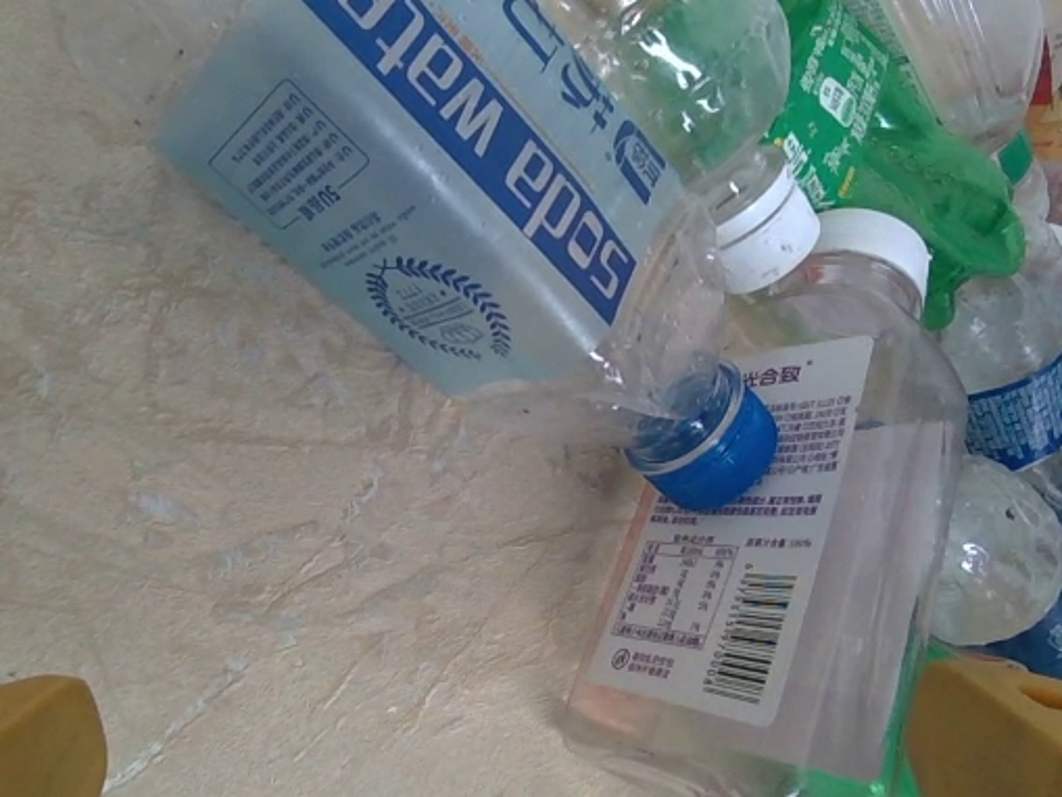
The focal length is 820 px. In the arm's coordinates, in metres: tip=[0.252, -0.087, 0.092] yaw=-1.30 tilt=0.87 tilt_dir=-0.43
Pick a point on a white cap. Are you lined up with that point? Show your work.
White cap: at (770, 236)
Spot straight below the gripper: (248, 639)
Error right in the picture ≈ 0.104 m
Error up in the picture ≈ 0.091 m
Picture right, in the arm's axes = (cos(yaw), sin(yaw)) = (cos(-1.30), sin(-1.30)) = (0.267, -0.964)
Picture up, in the arm's axes = (-sin(yaw), cos(yaw)) = (0.964, 0.267)
Move = error right · picture right + error up · picture up = 0.104 · (0.267, -0.964) + 0.091 · (0.964, 0.267) = (0.115, -0.076) m
Goal = tip + move = (0.252, -0.087) + (0.115, -0.076) = (0.367, -0.163) m
Length of the move = √(0.115² + (-0.076)²) = 0.138 m
Lined up (within 0.02 m)? 0.138 ≥ 0.02, so no
